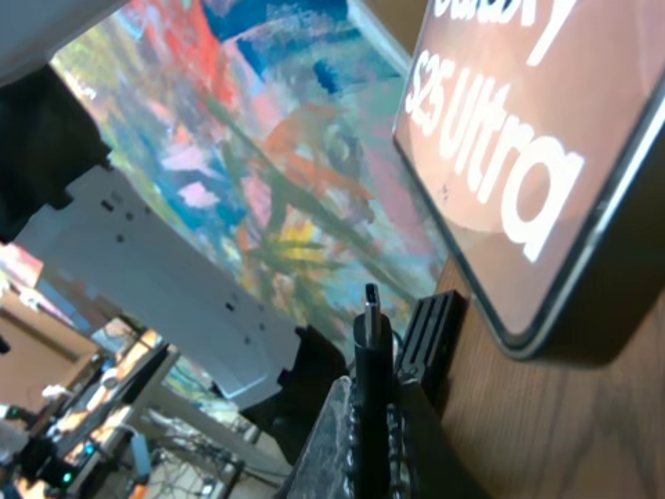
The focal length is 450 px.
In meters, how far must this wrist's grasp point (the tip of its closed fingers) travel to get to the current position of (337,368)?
0.278

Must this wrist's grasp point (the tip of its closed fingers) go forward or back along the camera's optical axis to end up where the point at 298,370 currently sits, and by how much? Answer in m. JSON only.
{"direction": "forward", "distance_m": 0.250}

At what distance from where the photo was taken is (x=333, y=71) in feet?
2.706

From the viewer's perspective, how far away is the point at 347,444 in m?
0.071

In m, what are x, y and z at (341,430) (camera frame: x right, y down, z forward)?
(0.002, 0.030, 0.074)

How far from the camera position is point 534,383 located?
370 millimetres

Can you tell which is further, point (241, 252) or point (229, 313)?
point (241, 252)

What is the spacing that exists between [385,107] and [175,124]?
0.582 m

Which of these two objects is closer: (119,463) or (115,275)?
(115,275)

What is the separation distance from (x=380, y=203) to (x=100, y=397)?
4.283ft

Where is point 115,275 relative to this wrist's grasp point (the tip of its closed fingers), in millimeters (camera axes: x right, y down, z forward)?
(-143, -18, 198)

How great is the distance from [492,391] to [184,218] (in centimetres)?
125.4

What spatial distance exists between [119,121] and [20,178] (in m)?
1.092

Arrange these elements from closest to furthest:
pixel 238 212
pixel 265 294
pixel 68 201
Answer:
pixel 68 201, pixel 238 212, pixel 265 294

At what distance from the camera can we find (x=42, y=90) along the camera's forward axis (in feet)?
0.935

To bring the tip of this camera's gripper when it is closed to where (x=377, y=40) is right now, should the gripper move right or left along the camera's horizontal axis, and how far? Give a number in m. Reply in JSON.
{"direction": "right", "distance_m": 0.070}

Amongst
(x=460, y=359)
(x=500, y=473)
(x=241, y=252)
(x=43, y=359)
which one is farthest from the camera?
(x=43, y=359)

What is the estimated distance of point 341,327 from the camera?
1548 mm

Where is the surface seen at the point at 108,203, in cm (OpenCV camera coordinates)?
(-14.2, -3.0, 29.6)

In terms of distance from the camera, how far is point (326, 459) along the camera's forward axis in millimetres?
66

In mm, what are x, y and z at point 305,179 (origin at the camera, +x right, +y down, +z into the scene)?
(-62, -167, 1077)

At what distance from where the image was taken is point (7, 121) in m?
0.268

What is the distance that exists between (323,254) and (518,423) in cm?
94.2

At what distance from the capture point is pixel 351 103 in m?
0.859

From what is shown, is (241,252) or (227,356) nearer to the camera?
(227,356)

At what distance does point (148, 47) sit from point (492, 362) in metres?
0.962

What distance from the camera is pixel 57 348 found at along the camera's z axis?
374.6cm
